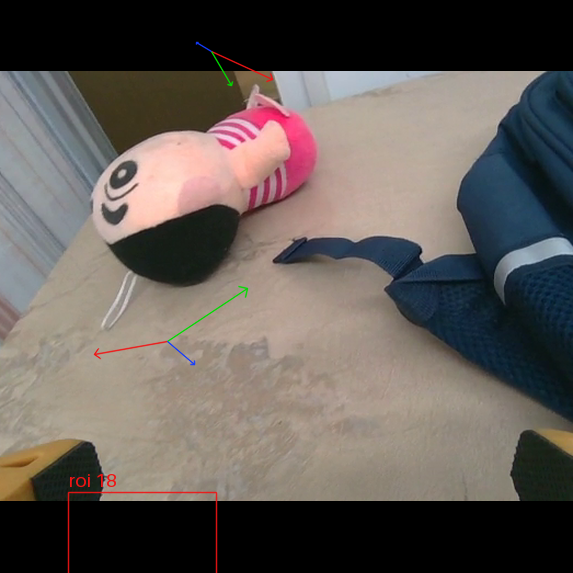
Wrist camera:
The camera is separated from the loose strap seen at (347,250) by 25 cm.
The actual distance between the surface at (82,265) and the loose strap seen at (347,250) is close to 26 cm.
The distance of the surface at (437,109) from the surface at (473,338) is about 28 cm.
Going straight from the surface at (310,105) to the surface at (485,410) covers 49 cm.
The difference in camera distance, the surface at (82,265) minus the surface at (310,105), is -19 cm.
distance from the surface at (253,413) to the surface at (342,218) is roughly 16 cm
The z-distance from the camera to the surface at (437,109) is 39 cm.
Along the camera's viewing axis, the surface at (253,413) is 22 cm out.
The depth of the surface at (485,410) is 18 cm.
